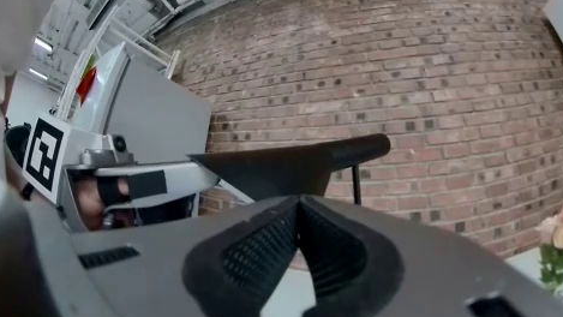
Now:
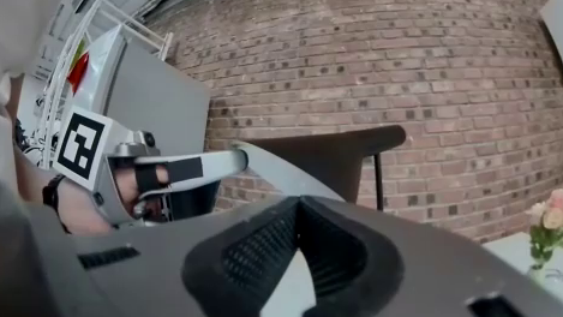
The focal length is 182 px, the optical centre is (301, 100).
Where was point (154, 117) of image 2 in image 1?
[154, 129]
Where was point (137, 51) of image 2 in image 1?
[140, 66]
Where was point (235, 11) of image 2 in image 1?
[238, 29]
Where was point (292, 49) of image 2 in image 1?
[290, 64]
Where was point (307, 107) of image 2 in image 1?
[305, 121]
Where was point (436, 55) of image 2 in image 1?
[436, 63]
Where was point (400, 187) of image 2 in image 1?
[401, 204]
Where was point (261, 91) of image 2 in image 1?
[260, 106]
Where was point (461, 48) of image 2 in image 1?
[462, 54]
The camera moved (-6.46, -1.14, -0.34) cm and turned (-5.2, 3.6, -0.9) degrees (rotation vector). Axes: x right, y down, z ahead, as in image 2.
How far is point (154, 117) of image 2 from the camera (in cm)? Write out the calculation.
Same point in image 1: (154, 129)
Lens distortion: too large to triangulate
Depth by eye ≈ 57.7 cm
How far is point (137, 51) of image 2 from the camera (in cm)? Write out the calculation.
Same point in image 1: (140, 66)
Lens distortion: too large to triangulate
Depth by eye ≈ 50.3 cm
